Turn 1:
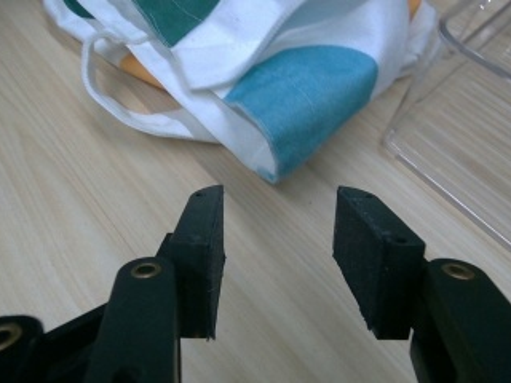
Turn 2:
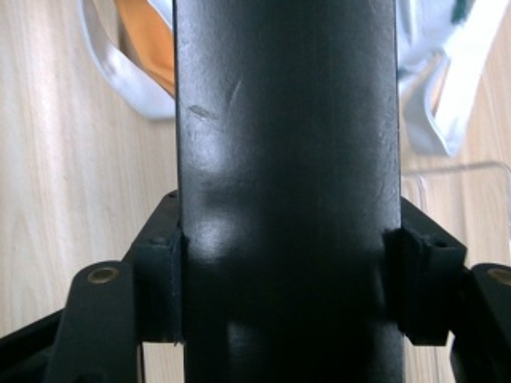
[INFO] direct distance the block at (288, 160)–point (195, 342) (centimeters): 4.6
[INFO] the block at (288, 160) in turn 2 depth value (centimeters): 7.8
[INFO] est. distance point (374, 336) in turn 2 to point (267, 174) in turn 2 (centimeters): 4.4
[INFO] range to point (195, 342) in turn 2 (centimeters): 7.9
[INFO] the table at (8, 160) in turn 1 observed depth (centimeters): 19.9
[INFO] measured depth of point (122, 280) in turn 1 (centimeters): 6.6
